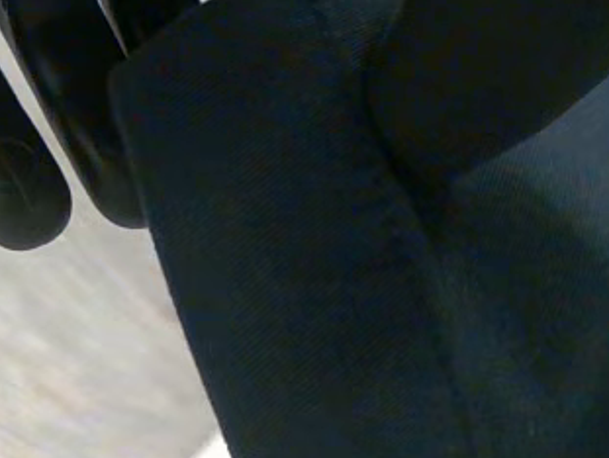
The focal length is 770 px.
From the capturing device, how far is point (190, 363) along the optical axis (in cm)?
70.5

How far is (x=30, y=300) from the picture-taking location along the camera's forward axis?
63.9 cm

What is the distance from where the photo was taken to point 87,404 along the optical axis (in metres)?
0.654

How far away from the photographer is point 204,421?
0.706 meters

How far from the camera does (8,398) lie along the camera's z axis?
24.47 inches
